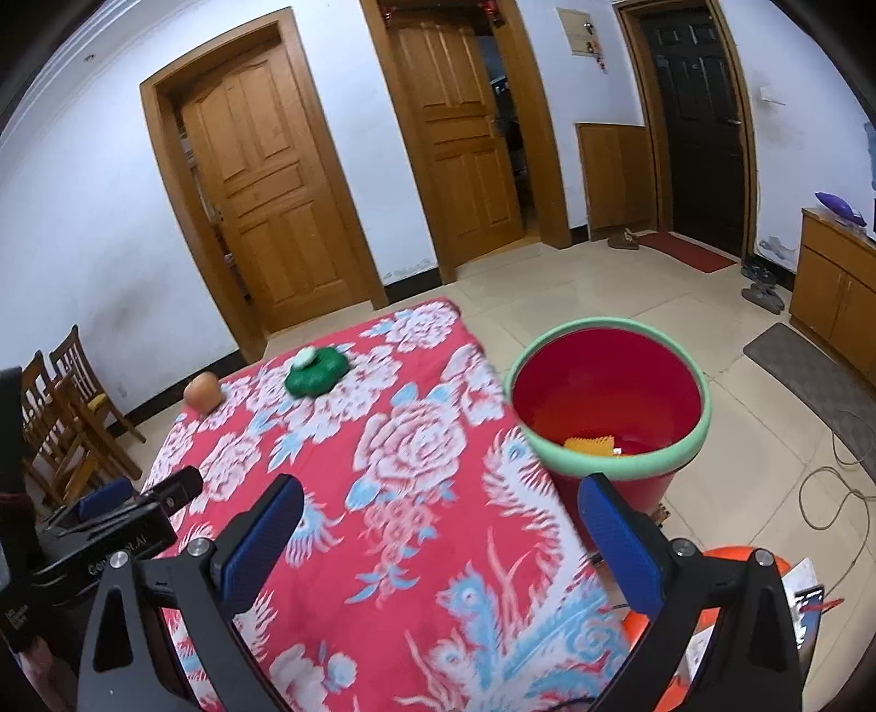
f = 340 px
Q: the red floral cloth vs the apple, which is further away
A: The apple.
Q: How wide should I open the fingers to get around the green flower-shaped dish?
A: Around 91 mm.
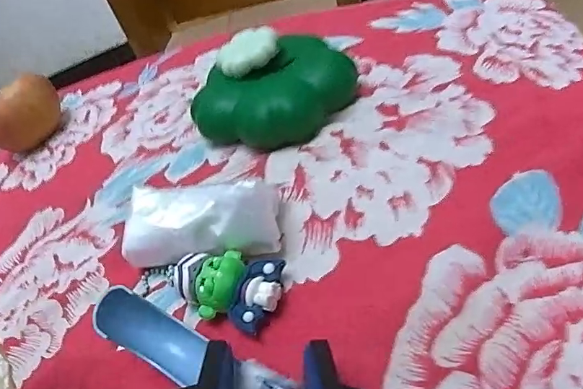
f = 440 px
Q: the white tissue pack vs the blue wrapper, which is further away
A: The white tissue pack.
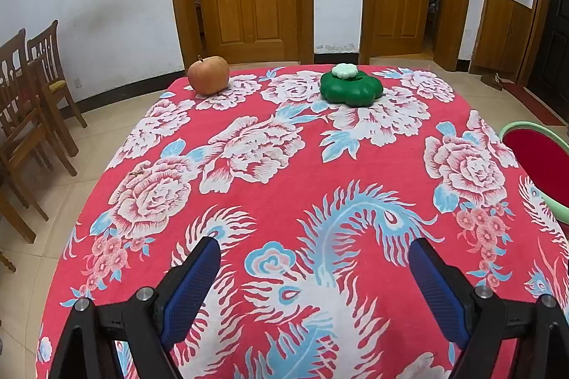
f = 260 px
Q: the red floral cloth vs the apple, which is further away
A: The apple.
